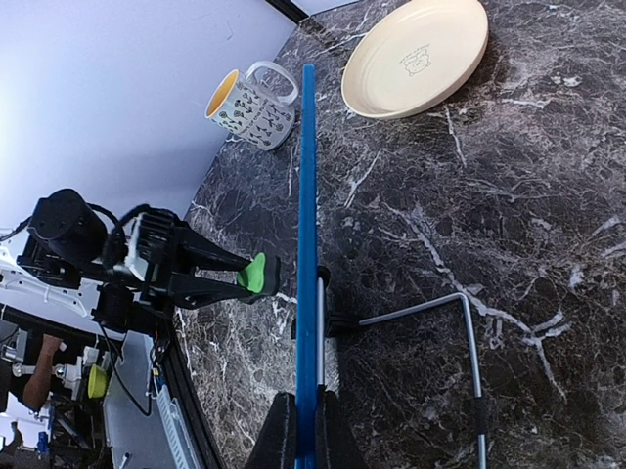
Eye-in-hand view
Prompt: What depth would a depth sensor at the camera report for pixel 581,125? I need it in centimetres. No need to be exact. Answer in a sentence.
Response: I'd say 19cm.

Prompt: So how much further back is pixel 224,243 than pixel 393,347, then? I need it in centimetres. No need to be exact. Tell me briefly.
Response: Something like 29cm.

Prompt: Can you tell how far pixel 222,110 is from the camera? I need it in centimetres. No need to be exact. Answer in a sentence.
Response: I'd estimate 45cm.

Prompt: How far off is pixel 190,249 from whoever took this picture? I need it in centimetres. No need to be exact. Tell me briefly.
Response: Depth: 32cm.

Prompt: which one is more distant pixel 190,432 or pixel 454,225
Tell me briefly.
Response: Probably pixel 190,432.

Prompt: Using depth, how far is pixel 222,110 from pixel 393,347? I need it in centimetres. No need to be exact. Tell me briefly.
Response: Just about 38cm.

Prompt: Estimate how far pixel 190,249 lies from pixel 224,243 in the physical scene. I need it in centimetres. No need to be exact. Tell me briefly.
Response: 22cm

